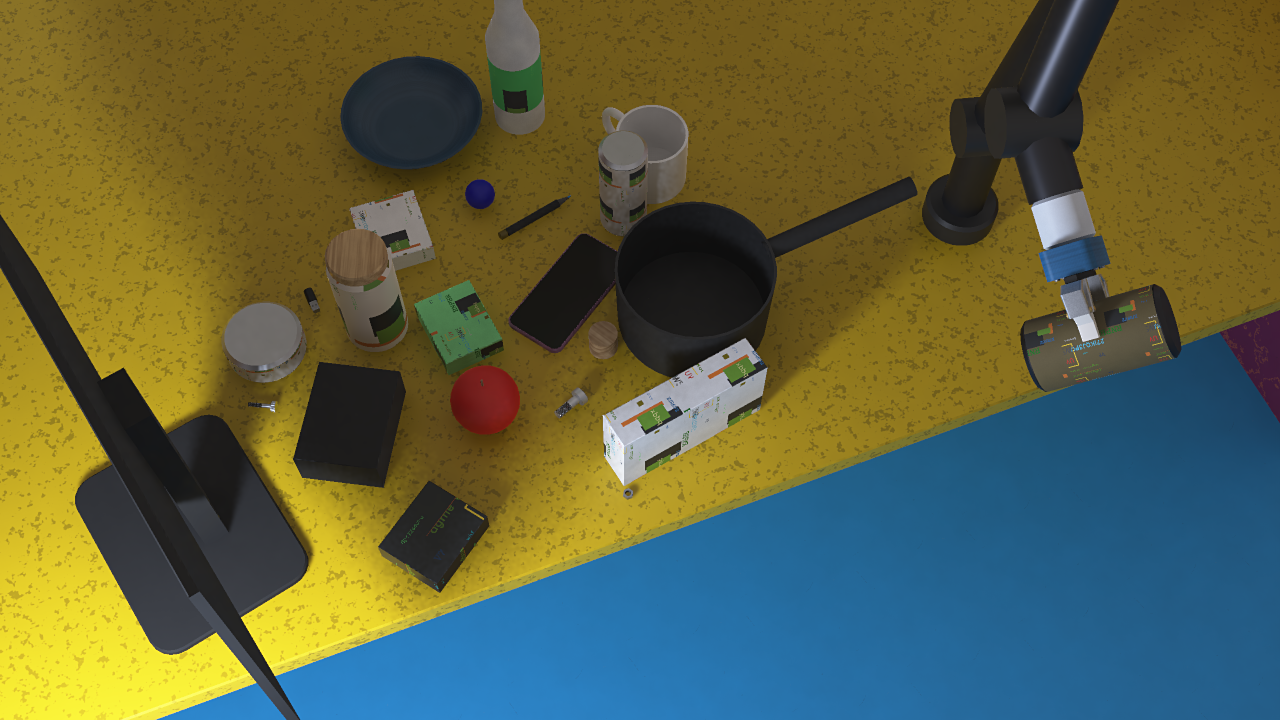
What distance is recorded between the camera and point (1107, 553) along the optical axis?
84.22 inches

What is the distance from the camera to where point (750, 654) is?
6.766 feet

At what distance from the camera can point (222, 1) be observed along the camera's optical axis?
1807 mm

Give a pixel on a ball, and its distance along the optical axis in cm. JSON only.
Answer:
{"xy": [480, 194], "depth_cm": 163.4}

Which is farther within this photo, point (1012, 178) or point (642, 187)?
point (1012, 178)

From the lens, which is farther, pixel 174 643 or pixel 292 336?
pixel 292 336

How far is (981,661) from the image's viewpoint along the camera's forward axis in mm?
2060

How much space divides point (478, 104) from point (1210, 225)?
856mm

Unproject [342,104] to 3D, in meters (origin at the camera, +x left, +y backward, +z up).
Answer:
(0.348, -1.691, 0.298)

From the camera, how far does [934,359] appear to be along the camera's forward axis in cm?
157.3

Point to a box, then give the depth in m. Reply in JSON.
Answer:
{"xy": [350, 424], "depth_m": 1.477}

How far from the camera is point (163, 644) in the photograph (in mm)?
1405

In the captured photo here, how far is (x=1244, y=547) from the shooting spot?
214.5cm

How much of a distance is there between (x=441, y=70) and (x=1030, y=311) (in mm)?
740

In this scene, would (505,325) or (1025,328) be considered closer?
(1025,328)

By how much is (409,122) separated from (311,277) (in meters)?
0.233

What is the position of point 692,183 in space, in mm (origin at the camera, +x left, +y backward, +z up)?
(-61, -1681, 205)

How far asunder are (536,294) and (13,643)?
63.6 cm

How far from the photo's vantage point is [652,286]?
5.280ft
